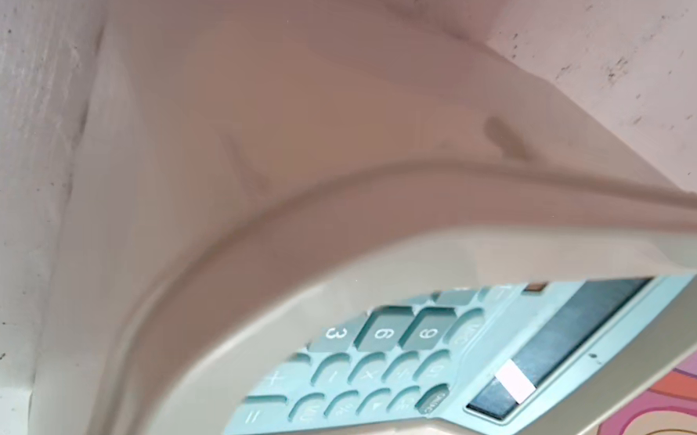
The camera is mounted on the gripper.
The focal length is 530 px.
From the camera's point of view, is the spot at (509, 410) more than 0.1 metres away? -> yes
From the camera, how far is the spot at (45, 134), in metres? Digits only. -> 0.184
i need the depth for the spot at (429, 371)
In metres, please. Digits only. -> 0.194
